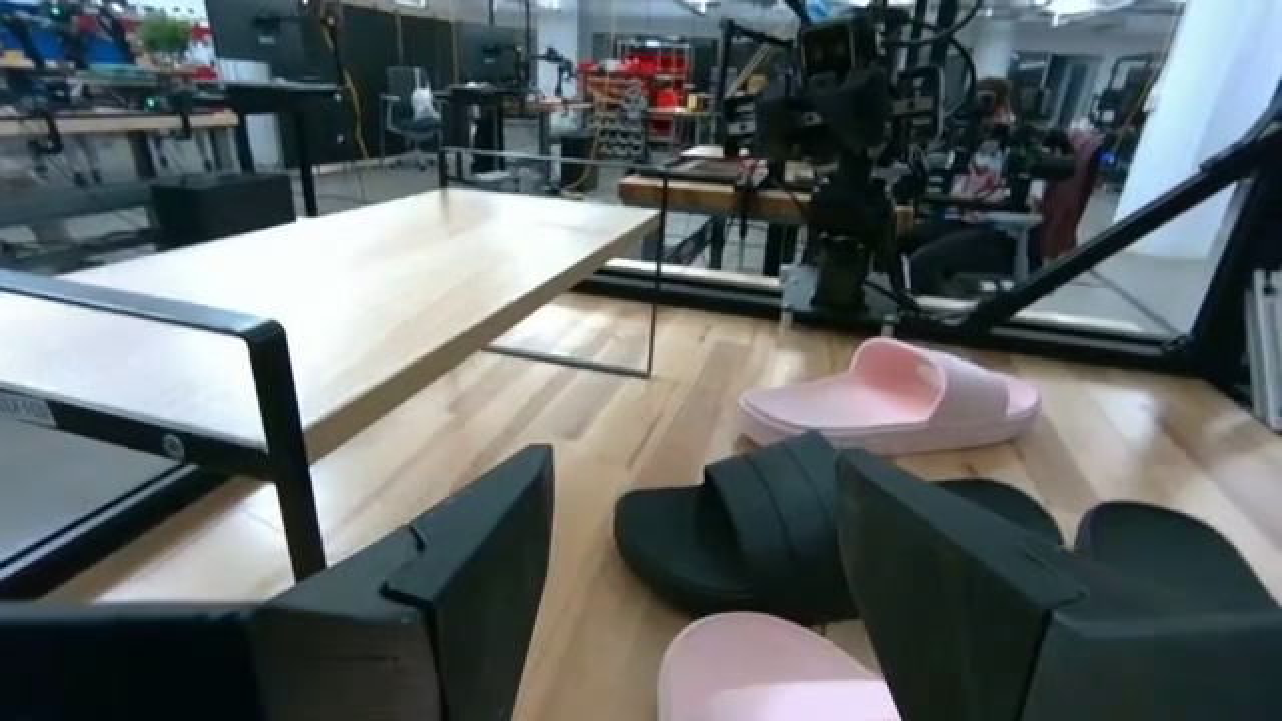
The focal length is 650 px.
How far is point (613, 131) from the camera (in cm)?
456.6
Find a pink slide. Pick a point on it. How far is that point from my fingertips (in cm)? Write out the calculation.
Where the fingertips would meet: pixel (705, 479), depth ≈ 11.0 cm
Pink slide: pixel (914, 401), depth ≈ 49.0 cm
Ahead = object depth - fingertip depth = 49.0 - 11.0 = 38.0 cm
Right of the fingertips ≈ 19.3 cm
Down from the fingertips ≈ 0.8 cm
Straight-line distance = sqrt(ahead^2 + right^2 + down^2) = sqrt(38.0^2 + 19.3^2 + 0.8^2) = 42.6 cm
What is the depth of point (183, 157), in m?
3.333
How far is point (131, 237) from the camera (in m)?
3.101
